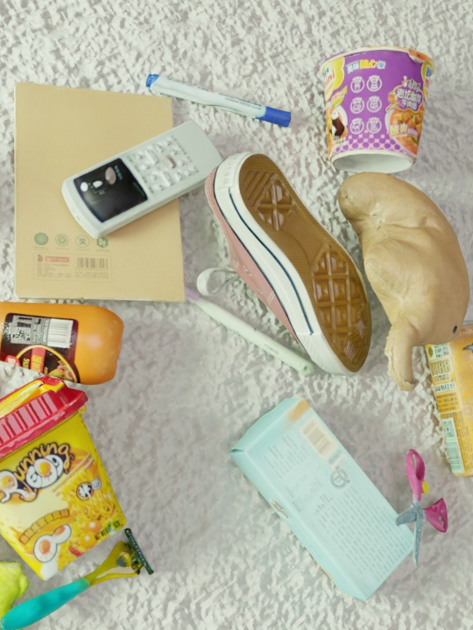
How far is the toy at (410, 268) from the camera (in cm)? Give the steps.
Opposite edges: (349, 175), (412, 389)
Real size ~ 20.2 cm
Size in the image = sqrt((412 - 349)**2 + (389 - 175)**2) = 223 px
Focal length ~ 800 px
Depth = focal length * real size / size in the image = 800 * 20.2 / 223 = 72.5 cm
